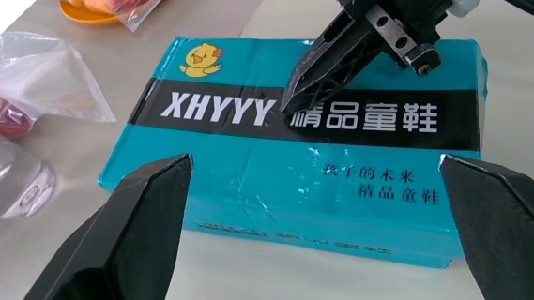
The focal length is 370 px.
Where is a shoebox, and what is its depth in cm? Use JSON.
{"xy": [251, 187], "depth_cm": 20.9}
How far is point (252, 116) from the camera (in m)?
0.233
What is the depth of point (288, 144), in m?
0.216
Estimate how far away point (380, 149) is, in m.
0.200
